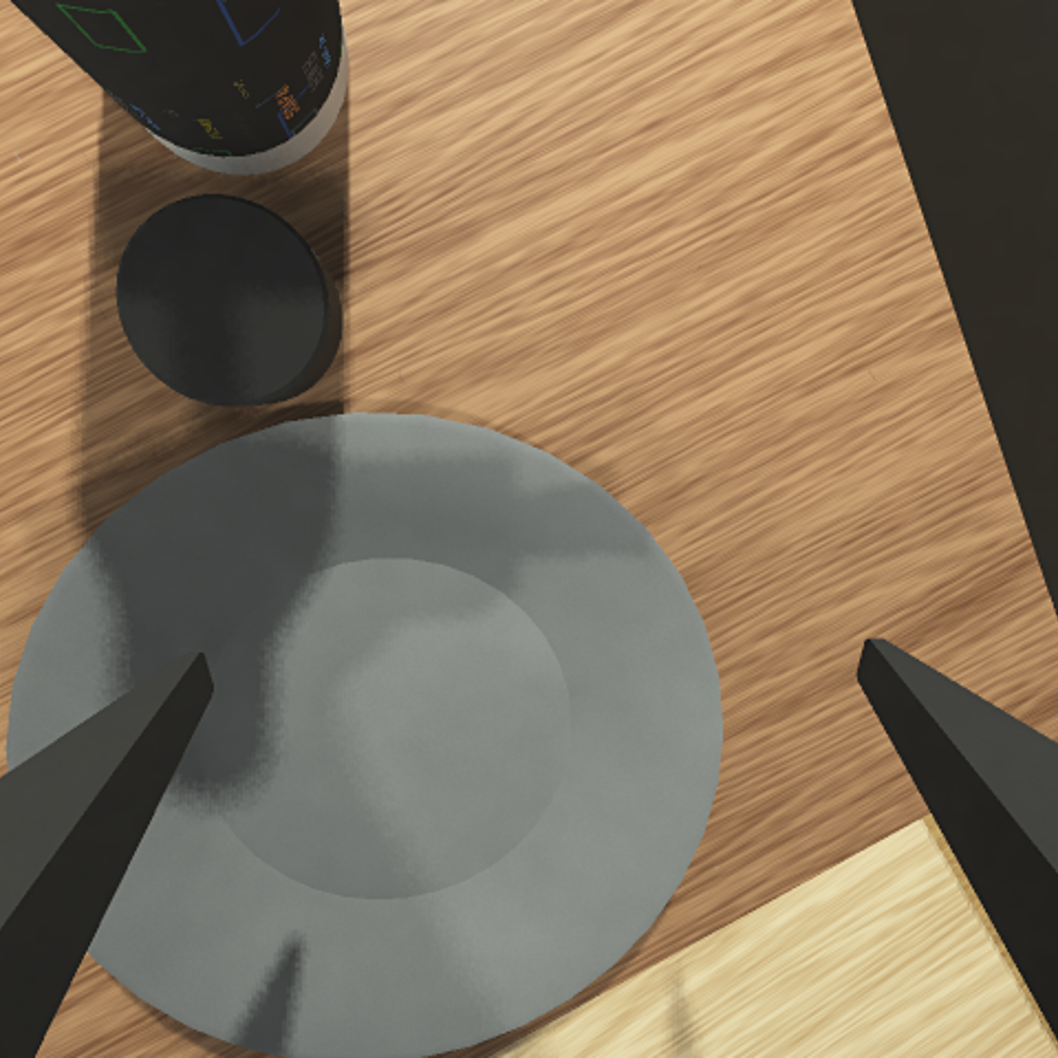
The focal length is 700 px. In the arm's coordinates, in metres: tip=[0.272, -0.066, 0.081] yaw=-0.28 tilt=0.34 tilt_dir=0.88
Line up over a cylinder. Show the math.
Cylinder: at (228, 303)
Spot straight below the gripper: (482, 536)
Gap right in the image ≈ -0.059 m
Gap up in the image ≈ 0.064 m
Image right, in the arm's axes = (cos(yaw), sin(yaw)) = (cos(-0.28), sin(-0.28)) = (0.961, -0.276)
Image up, in the arm's axes = (-sin(yaw), cos(yaw)) = (0.276, 0.961)
Move = gap right × image right + gap up × image up = -0.059 × (0.961, -0.276) + 0.064 × (0.276, 0.961) = (-0.039, 0.078) m
New position = tip + move = (0.272, -0.066) + (-0.039, 0.078) = (0.233, 0.012) m
Length of the move = √((-0.039)² + 0.078²) = 0.087 m
Lined up before the move (within 0.02 m)? 0.087 ≥ 0.02, so no
